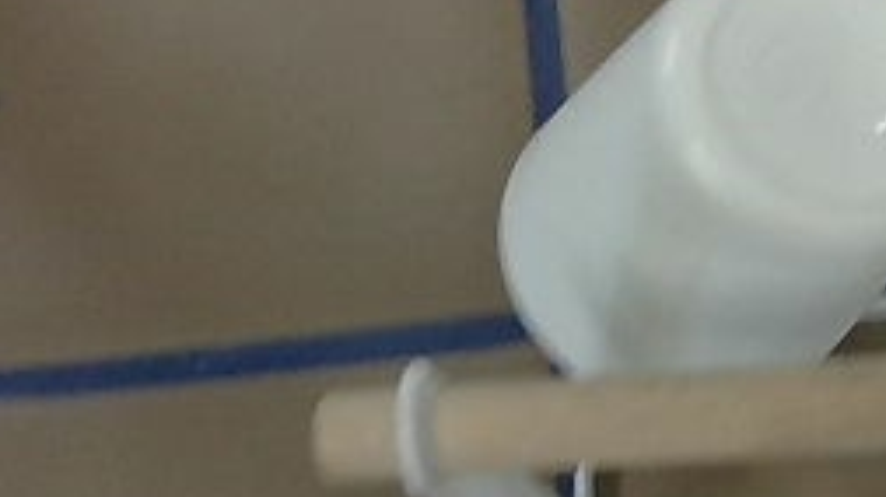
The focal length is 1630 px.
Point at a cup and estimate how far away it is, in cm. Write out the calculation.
Location: (726, 194)
Edge pixels: (614, 54), (867, 306)
Span in pixels = √((867 - 614)² + (306 - 54)²) = 357 px
Real span ≈ 6.2 cm
Depth = focal length × real span / span in pixels = 1630 × 6.2 / 357 = 28.3 cm
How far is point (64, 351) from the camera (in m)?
0.45
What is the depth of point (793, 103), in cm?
26.6
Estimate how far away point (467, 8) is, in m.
0.46
